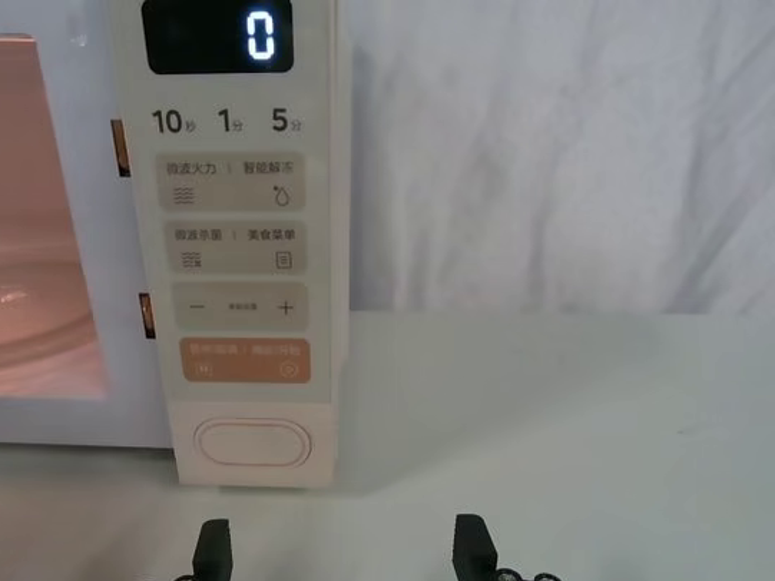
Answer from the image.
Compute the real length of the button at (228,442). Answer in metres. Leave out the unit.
0.057
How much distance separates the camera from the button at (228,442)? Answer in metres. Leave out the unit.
0.277
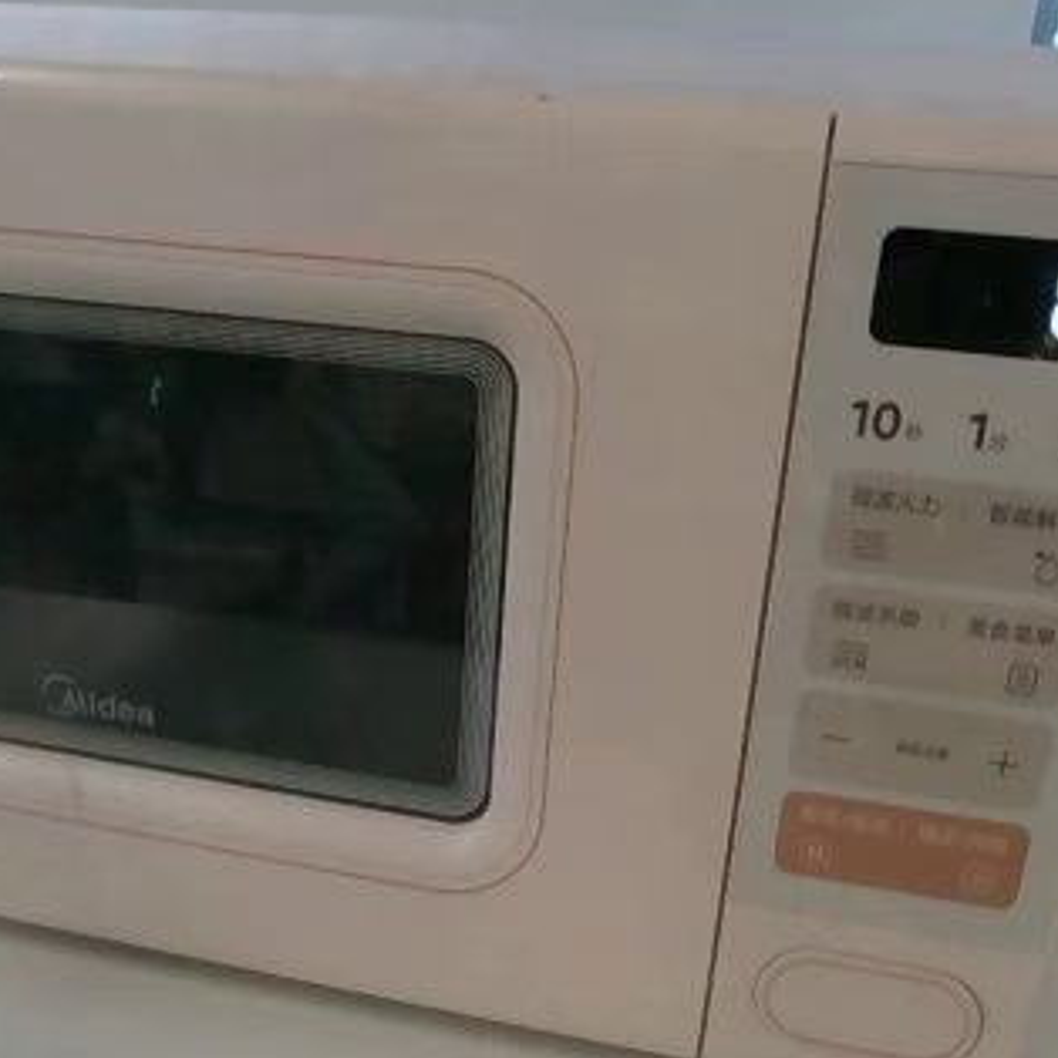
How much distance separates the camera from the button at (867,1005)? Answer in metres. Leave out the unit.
0.340
